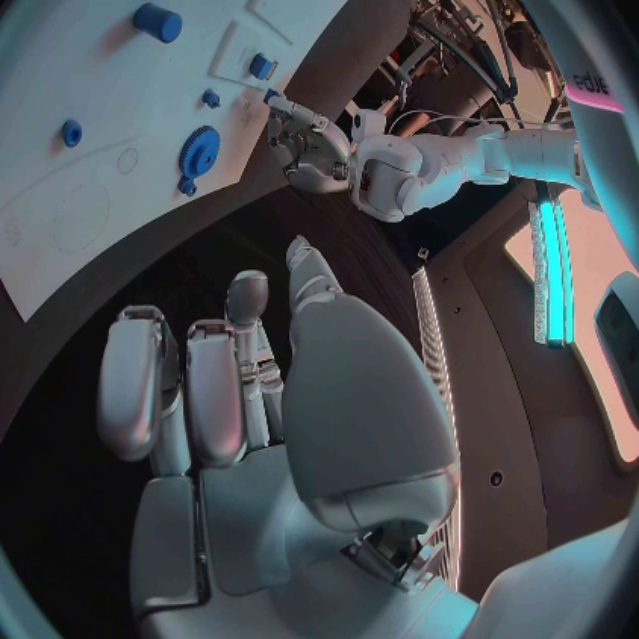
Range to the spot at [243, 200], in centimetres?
roughly 47.5 centimetres
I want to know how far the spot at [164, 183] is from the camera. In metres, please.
roughly 0.185 metres
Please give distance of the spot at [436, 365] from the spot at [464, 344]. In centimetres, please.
roughly 30.3 centimetres
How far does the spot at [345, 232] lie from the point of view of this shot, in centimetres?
roughly 168.9 centimetres
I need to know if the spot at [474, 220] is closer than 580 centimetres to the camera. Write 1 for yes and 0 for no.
1
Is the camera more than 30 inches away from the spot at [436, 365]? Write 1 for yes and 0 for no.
1
